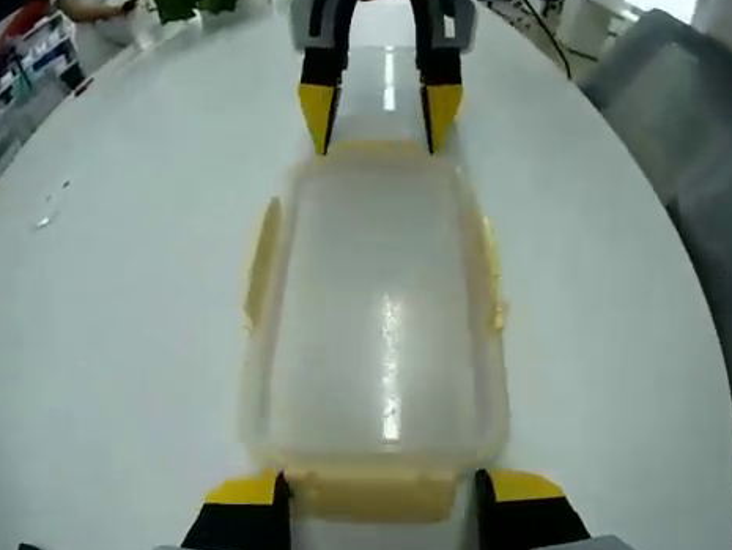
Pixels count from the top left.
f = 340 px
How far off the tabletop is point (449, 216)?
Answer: About 0.0 cm
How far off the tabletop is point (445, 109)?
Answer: About 3.9 cm
